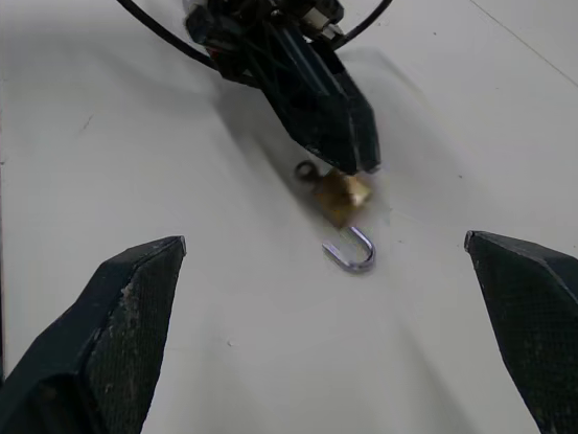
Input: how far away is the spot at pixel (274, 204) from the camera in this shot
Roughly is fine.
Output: Seen from the camera, the spot at pixel (274, 204) lies at a depth of 21 cm.
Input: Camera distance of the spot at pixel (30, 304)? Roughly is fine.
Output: From where the picture was taken, the spot at pixel (30, 304) is about 17 cm away.
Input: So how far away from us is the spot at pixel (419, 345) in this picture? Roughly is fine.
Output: The spot at pixel (419, 345) lies at roughly 18 cm from the camera.
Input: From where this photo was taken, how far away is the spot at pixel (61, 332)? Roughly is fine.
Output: As far as I can tell, the spot at pixel (61, 332) is 6 cm from the camera.
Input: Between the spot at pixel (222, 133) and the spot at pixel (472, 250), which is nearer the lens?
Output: Of the spot at pixel (472, 250) and the spot at pixel (222, 133), nearest the camera position is the spot at pixel (472, 250).
